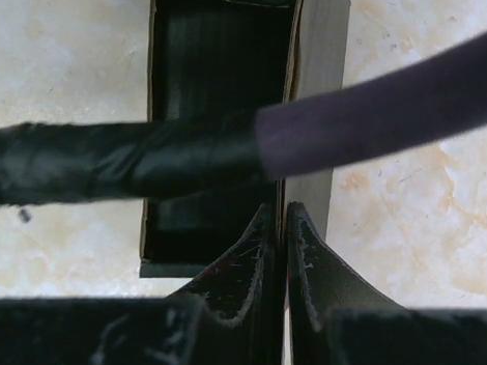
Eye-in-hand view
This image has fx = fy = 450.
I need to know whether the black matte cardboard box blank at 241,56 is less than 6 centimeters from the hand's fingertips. No.
